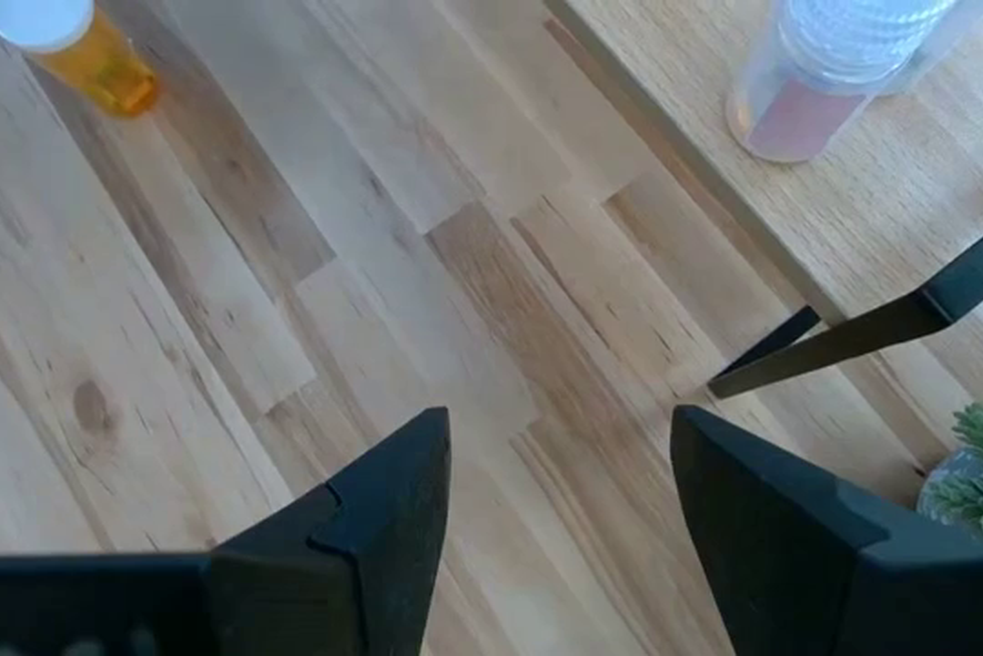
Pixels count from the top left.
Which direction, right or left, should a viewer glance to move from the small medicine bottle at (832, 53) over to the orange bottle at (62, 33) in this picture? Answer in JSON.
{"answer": "left"}

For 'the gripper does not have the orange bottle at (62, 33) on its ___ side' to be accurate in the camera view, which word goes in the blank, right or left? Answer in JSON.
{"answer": "right"}

